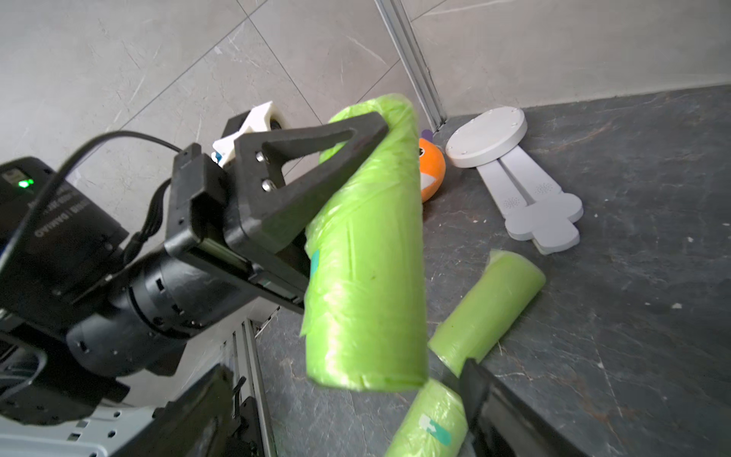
Relative to my fingers, the small teal sticker at (x=427, y=424) is on my right.
The displacement from the fingertips to the light green soft plastic roll at (x=364, y=324) in the end-effector frame is 0.4 cm right, 1.9 cm up and 0.5 cm forward.
The axial distance from the jaws to the small teal sticker at (x=427, y=424) is 7.3 cm.
